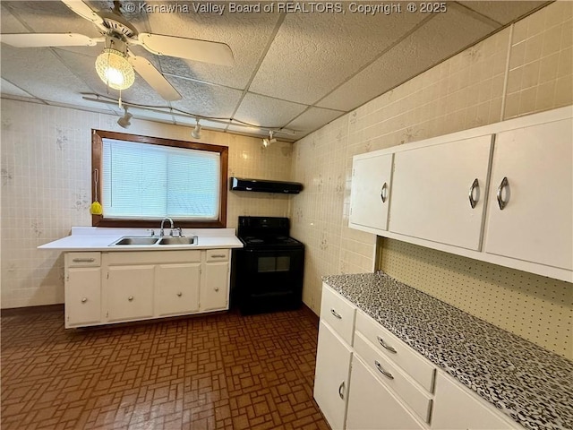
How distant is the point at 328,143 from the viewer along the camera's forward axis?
2590 mm

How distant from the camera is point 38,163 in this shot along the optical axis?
2.47 meters

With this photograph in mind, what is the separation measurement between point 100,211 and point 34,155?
2.81 feet

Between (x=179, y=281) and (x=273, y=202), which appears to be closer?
(x=179, y=281)

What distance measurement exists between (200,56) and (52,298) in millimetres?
3210

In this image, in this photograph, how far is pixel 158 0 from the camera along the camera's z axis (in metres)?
1.03

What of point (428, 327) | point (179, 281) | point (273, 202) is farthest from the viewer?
point (273, 202)

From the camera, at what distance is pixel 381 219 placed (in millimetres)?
1450

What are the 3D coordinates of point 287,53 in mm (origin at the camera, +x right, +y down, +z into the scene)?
(8, -973, 1367)

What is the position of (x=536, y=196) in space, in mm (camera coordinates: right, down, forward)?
(858, -63, 779)

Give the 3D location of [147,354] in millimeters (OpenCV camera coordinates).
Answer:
(-1256, 1256, 2049)

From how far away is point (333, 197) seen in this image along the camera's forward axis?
97.0 inches

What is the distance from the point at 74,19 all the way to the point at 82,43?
0.23 meters

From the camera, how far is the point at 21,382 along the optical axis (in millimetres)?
1677

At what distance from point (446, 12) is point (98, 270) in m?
3.19

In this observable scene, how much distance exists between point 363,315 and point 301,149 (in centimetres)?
249

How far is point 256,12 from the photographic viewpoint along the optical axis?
42.8 inches

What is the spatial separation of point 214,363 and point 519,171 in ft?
7.76

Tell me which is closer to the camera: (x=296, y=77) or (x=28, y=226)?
(x=296, y=77)

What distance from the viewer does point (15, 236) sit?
2455mm

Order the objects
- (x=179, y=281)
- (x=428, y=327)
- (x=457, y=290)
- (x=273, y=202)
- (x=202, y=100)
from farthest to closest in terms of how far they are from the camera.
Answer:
(x=273, y=202) > (x=179, y=281) > (x=202, y=100) > (x=457, y=290) > (x=428, y=327)

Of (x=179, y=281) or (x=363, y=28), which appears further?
(x=179, y=281)

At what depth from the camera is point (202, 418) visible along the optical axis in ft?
4.86
